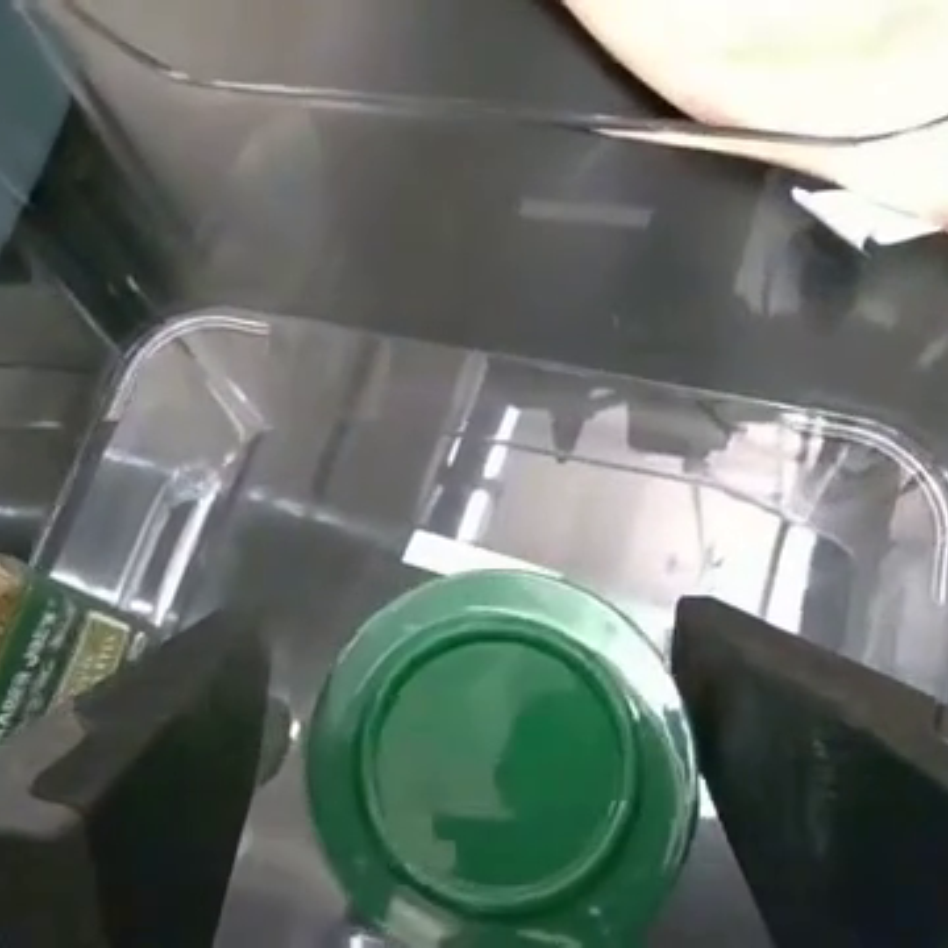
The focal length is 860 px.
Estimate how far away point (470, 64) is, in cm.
27.9
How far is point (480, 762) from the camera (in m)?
0.096
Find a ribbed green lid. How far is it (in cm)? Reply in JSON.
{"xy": [501, 754], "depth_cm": 9.6}
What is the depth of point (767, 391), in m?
0.222
